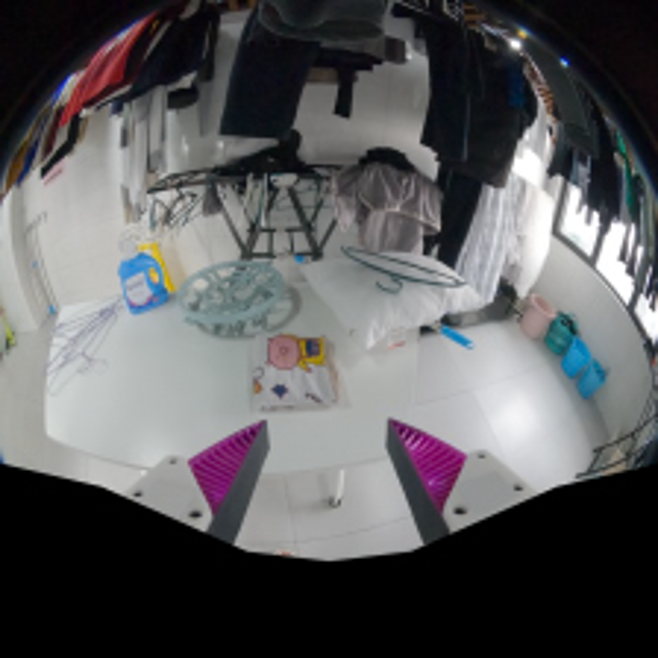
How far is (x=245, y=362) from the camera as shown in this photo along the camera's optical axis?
1.881ft

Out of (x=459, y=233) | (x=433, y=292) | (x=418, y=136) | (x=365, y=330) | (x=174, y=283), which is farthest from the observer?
(x=174, y=283)

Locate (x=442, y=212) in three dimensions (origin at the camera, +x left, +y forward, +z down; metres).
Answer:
(-0.644, 1.264, -0.658)

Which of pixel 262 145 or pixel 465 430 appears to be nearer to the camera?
pixel 262 145

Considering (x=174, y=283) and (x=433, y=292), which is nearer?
(x=433, y=292)

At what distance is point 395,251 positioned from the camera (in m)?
1.288

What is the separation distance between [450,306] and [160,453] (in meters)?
0.817

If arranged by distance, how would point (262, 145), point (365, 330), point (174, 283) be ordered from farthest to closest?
point (174, 283) > point (262, 145) > point (365, 330)

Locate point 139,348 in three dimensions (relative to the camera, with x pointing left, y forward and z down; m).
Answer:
(0.517, 0.557, 0.054)

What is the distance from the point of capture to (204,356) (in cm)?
57.2

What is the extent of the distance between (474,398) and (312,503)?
125.1 centimetres

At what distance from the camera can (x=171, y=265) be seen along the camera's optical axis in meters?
1.657

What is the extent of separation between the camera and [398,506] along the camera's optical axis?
1009 mm

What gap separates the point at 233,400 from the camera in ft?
1.613

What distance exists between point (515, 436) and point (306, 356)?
5.346ft

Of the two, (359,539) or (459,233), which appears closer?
(359,539)

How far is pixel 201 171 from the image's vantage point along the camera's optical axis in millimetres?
1174

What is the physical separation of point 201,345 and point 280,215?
1.266 metres

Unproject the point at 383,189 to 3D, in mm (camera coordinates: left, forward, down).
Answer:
(-252, 1062, -649)

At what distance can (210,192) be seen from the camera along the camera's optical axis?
1.186m

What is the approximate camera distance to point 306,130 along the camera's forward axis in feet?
4.203

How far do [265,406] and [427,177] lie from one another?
4.466 feet

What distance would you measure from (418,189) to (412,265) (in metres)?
0.680
